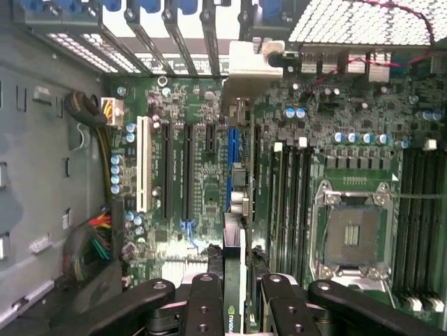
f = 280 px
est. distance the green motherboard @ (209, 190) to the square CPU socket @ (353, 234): 14.4 centimeters
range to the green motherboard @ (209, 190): 26.1 centimeters
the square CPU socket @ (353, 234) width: 4.9 centimeters
